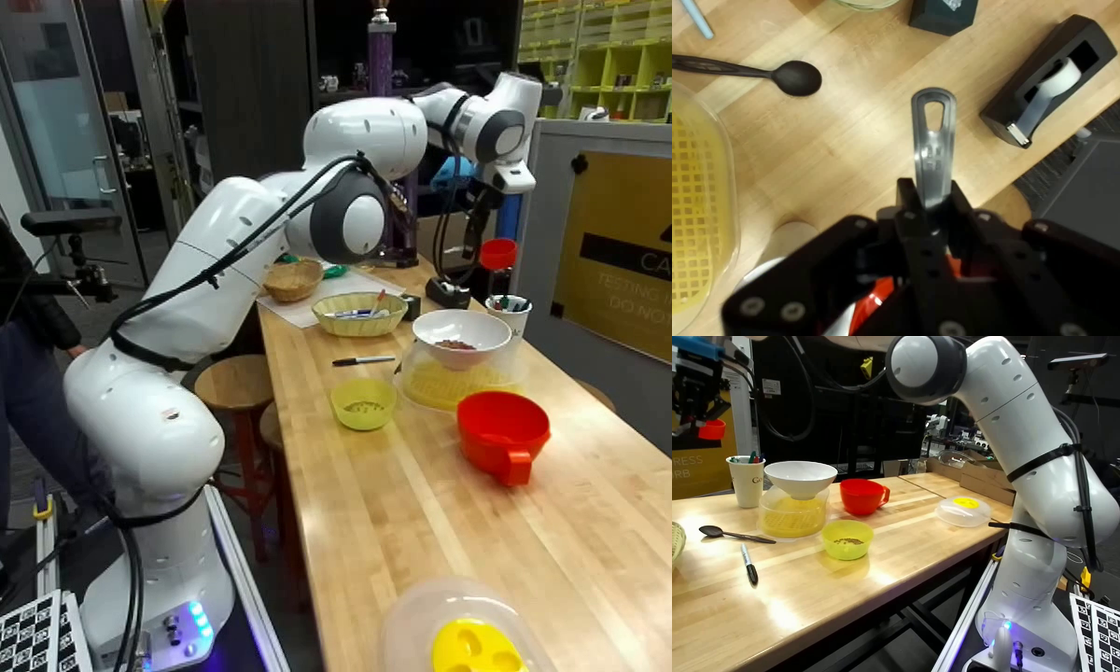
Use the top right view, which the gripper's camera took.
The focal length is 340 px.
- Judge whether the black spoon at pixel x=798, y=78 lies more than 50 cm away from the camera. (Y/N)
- N
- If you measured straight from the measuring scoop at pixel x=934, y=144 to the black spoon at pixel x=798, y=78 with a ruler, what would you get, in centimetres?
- 22 cm
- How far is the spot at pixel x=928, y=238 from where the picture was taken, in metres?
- 0.11 m
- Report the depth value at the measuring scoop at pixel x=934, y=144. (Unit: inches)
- 6 in
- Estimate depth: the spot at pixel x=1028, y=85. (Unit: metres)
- 0.36 m
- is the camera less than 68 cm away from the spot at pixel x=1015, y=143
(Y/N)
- Y
